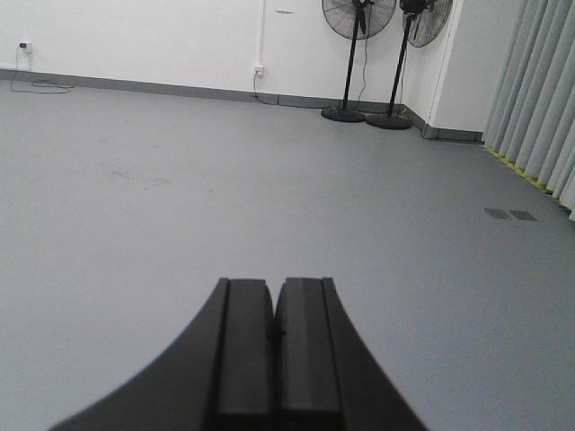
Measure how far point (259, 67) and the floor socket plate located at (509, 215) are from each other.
Around 8.2 ft.

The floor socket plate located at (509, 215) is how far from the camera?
Around 7.7 ft.

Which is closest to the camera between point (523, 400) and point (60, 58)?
Point (523, 400).

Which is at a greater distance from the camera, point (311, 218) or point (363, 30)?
Point (363, 30).

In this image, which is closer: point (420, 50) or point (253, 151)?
Point (253, 151).

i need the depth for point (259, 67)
Around 13.1 ft.

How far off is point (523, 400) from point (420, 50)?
Around 10.4 ft.

